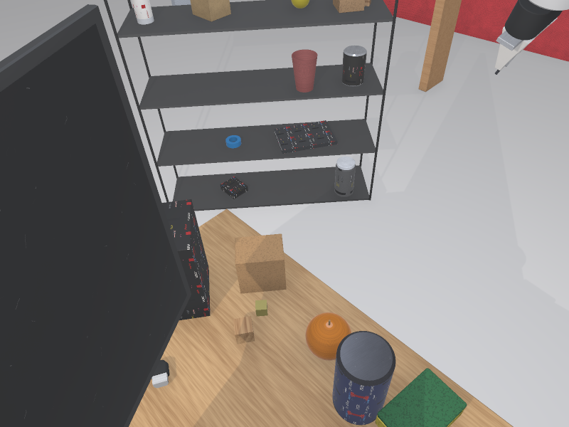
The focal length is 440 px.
The actual distance between the can at (362, 376) and the plug at (161, 375) is close to 283 millimetres.
Relative to the camera, the block at (261, 307) sits at a depth of 659 millimetres.
The box at (260, 263) and the can at (362, 376) differ in depth, and the closer of them is the can.
The range from the camera to the plug at (161, 375) is 592 millimetres.
The distance between the camera and point (200, 288) comes out to 620 millimetres.
The estimated depth of point (423, 400) from the camera is 540 millimetres.
Point (519, 19) has a depth from the camera of 458 millimetres.
